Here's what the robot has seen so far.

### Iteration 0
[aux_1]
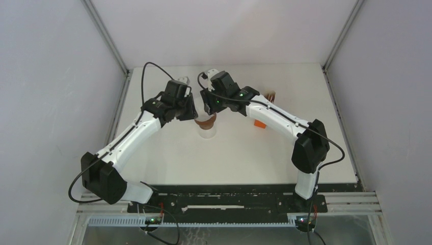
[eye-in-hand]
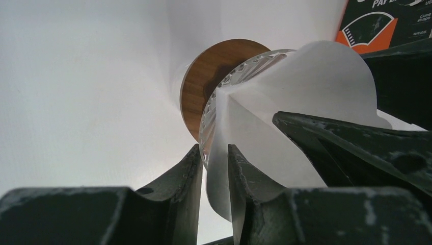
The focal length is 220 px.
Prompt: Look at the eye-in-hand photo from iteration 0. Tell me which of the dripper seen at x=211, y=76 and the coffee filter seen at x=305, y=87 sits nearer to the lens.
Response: coffee filter


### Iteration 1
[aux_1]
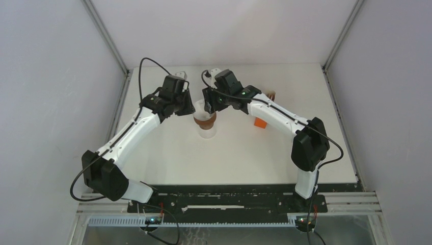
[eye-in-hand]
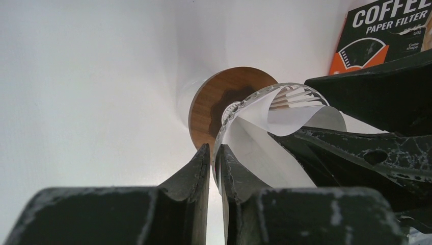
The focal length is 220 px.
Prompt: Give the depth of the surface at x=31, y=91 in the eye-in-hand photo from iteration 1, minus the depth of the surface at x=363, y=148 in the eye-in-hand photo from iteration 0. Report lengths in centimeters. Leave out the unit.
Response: 18.3

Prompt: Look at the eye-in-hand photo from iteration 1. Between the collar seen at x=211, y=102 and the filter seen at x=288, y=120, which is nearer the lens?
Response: filter

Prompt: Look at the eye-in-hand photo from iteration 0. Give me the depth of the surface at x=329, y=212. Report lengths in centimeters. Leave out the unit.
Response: 3.1

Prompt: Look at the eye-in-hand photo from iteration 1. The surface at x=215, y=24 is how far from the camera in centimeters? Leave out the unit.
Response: 32.4

